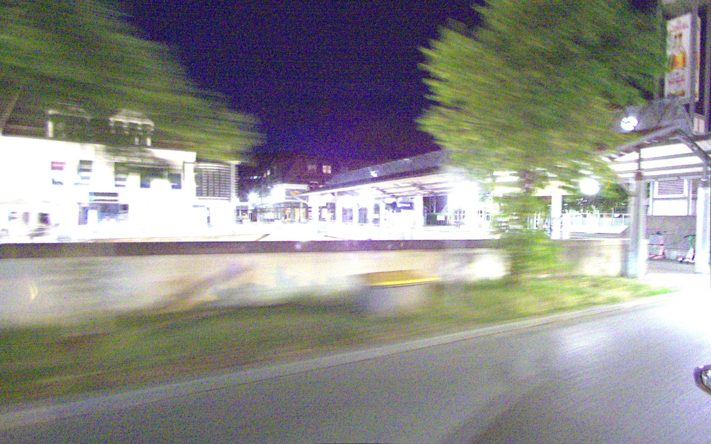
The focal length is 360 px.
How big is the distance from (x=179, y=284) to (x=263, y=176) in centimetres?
6472

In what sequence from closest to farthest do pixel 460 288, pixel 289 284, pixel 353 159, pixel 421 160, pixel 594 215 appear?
pixel 289 284 < pixel 460 288 < pixel 421 160 < pixel 594 215 < pixel 353 159

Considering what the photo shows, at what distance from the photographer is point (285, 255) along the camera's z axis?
20.7ft

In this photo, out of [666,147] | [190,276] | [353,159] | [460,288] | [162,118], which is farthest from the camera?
[353,159]

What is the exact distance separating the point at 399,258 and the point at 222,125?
4.12 m

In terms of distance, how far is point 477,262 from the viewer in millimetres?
8407

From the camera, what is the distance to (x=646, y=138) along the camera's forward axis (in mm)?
10745

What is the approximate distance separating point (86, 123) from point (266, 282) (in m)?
3.35

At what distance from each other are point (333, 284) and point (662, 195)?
20.3 m

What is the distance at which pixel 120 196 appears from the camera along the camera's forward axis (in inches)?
1152

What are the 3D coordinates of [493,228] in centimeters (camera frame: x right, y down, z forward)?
(287, 7, 773)

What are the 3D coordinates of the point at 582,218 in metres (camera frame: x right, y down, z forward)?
(29.07, -0.82, 47.27)

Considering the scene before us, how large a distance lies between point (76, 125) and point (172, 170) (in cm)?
96

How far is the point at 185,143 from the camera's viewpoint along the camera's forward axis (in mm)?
4853

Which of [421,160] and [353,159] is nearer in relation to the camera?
[421,160]

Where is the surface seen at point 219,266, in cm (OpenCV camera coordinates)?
(-221, 63, 580)

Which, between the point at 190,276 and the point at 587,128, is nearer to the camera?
the point at 190,276

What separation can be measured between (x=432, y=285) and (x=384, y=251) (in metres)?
1.30

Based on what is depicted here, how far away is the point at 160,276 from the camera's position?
541 cm

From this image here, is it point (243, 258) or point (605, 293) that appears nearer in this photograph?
point (243, 258)

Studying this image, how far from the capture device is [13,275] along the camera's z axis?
15.3 feet

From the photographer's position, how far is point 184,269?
220 inches

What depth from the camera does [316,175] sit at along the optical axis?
60.5m
